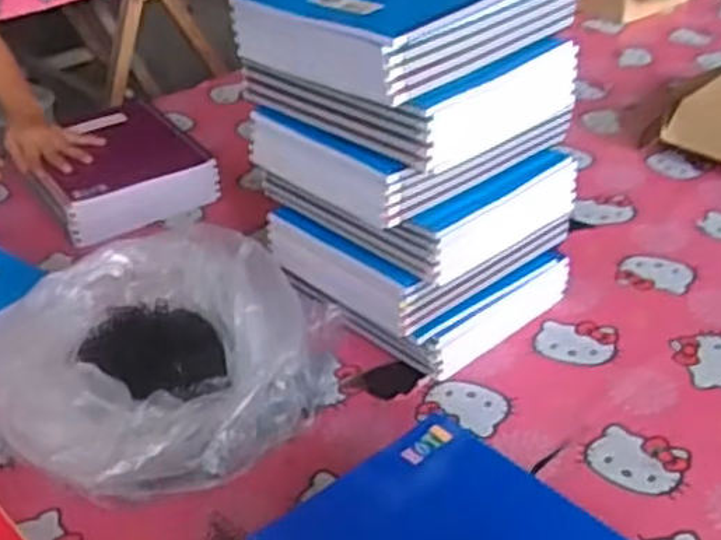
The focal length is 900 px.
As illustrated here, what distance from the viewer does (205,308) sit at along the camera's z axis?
86.1cm

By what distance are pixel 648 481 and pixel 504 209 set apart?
28.1 cm

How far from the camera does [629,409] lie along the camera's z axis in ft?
2.90

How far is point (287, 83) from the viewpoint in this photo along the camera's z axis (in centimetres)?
85.6

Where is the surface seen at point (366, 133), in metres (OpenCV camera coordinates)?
(0.005, -0.122, 0.817)

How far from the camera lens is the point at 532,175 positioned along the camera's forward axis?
0.92m

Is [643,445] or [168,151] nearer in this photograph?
[643,445]

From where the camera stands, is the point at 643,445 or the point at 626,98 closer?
the point at 643,445

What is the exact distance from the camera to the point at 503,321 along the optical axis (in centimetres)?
96.8

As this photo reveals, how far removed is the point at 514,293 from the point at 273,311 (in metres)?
0.27

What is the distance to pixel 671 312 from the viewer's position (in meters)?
1.01

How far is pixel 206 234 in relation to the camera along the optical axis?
2.914 ft

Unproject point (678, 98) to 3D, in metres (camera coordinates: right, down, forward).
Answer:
(0.458, -0.248, 1.354)

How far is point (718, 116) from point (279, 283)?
730 millimetres

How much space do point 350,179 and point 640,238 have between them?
46.2cm

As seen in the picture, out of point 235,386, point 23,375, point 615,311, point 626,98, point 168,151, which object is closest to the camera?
point 23,375

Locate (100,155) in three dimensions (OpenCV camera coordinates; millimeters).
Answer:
(-365, -160, 1248)

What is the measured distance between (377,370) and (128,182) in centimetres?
47.3

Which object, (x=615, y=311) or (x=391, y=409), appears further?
(x=615, y=311)

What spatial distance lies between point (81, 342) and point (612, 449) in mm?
509

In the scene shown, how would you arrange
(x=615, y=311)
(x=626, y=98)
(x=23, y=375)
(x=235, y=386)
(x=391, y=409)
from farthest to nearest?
(x=626, y=98) → (x=615, y=311) → (x=391, y=409) → (x=235, y=386) → (x=23, y=375)

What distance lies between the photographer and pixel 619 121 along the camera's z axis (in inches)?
55.84

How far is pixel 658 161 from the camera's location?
4.307ft
